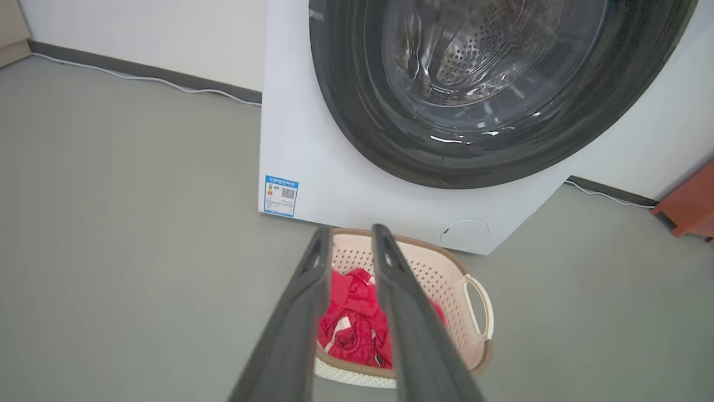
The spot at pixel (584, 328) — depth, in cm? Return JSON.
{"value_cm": 68.6}
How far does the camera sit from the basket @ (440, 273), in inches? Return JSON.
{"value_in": 22.0}
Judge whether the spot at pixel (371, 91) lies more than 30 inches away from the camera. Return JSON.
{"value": false}
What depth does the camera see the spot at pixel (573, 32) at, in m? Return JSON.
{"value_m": 0.389}
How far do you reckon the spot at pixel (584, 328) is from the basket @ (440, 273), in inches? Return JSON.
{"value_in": 19.0}
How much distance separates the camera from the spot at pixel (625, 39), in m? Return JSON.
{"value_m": 0.362}
